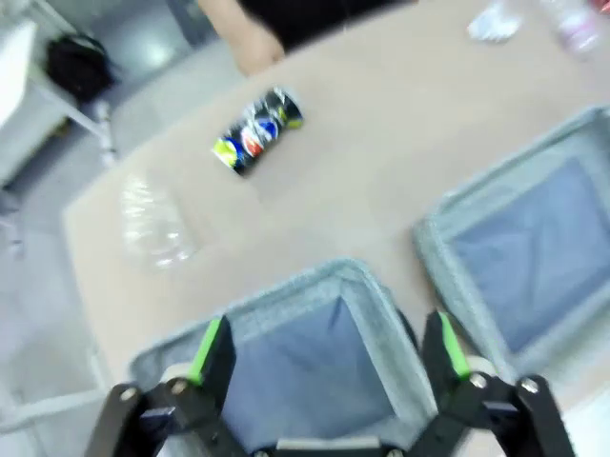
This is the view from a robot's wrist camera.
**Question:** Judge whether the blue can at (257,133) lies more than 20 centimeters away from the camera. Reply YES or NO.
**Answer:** YES.

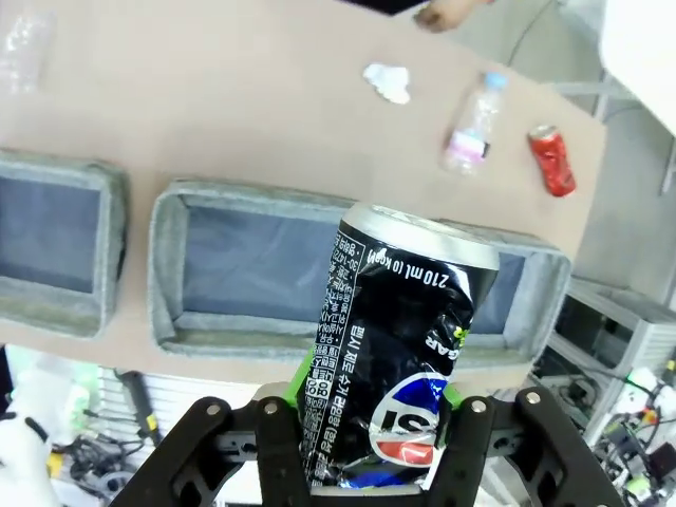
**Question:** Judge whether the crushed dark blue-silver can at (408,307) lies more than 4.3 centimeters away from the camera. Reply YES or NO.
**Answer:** YES.

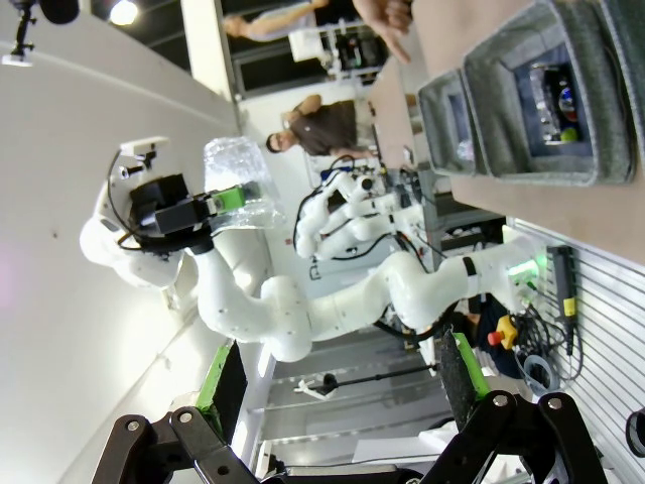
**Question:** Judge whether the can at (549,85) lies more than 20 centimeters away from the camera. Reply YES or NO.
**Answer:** YES.

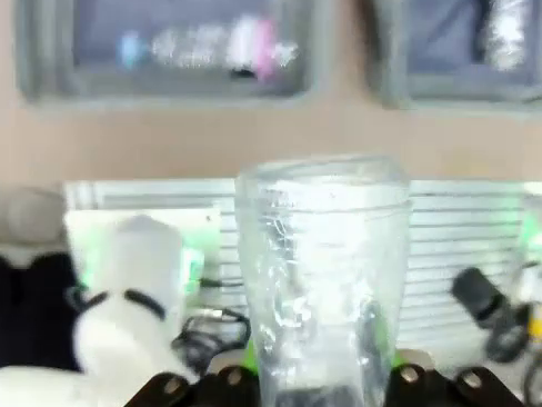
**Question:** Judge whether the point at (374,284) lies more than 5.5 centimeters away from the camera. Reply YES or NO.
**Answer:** YES.

